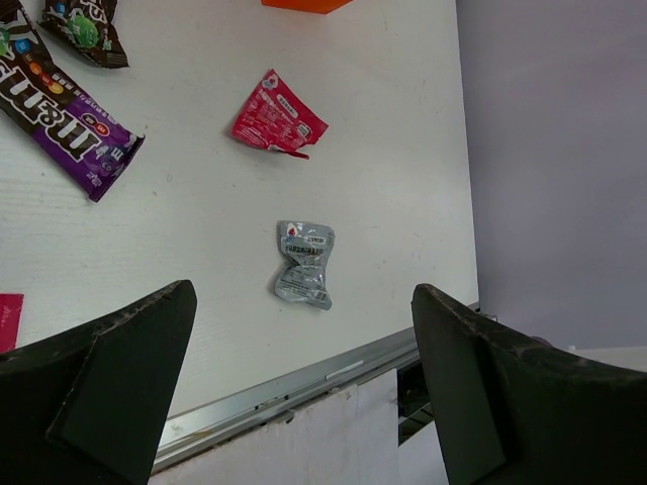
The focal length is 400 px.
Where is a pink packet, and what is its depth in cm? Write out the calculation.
Position in the image: (277, 119)
Opposite edges: (247, 99), (315, 143)
Size in pixels = √((315 − 247)² + (143 − 99)²) = 81 px
Real size ≈ 8.9 cm
Depth = focal length × real size ÷ size in pixels = 400 × 8.9 ÷ 81 = 44.0 cm
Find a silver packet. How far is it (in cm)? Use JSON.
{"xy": [305, 263], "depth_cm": 43.0}
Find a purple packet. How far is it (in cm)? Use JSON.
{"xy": [66, 126], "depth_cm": 26.6}
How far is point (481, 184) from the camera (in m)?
0.85
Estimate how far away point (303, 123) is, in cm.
44.6
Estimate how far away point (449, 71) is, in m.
0.77
